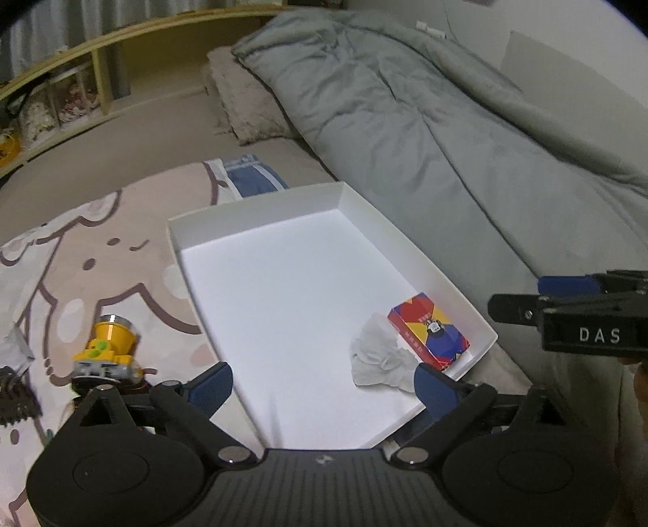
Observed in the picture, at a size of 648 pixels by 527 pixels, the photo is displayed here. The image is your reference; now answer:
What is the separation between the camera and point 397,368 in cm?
27.5

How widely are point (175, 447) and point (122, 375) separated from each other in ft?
0.79

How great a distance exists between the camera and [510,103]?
0.44 m

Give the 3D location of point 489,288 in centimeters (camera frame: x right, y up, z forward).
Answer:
(20.2, 1.0, 33.2)

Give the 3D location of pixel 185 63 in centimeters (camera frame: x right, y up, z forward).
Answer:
(-53.6, 90.4, 81.8)

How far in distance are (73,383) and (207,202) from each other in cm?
31.9

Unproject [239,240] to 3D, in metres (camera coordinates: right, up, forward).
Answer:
(-0.114, 0.076, 0.392)

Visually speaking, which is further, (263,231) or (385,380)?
(263,231)

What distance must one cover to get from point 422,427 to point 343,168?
416 mm

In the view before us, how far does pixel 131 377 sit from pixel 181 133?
0.64 meters

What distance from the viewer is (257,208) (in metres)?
0.39

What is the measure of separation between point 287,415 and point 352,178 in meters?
0.38

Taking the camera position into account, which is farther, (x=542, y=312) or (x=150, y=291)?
(x=150, y=291)

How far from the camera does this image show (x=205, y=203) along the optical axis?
1.384 feet

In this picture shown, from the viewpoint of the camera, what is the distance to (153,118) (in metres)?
0.66

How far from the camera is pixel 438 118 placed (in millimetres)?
436

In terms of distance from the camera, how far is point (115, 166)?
51.8cm

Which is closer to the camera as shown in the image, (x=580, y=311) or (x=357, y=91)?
(x=580, y=311)

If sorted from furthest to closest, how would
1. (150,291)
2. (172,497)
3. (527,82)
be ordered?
(527,82)
(150,291)
(172,497)

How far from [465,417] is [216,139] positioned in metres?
0.74

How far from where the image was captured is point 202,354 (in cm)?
29.7

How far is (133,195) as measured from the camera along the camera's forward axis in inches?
16.67

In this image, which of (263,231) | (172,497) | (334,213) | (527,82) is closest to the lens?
(172,497)
